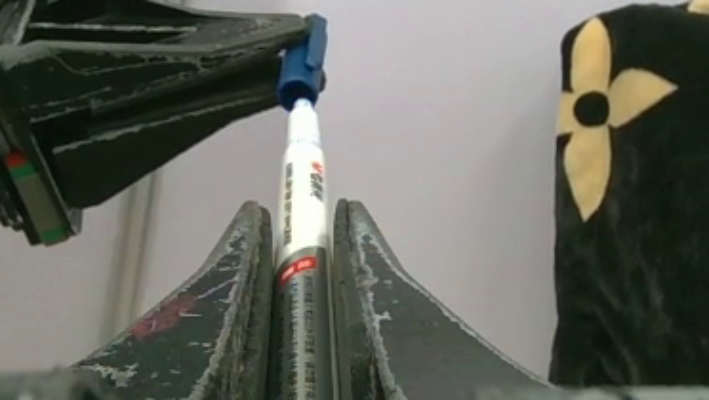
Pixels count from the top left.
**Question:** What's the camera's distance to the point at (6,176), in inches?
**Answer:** 9.0 in

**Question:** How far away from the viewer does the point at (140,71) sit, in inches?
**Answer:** 8.6 in

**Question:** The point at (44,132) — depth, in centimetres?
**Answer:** 22.4 cm

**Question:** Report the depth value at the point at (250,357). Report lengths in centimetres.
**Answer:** 9.4 cm

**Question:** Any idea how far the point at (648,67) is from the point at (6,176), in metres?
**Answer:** 0.508 m

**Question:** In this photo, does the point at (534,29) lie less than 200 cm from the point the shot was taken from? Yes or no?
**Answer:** yes

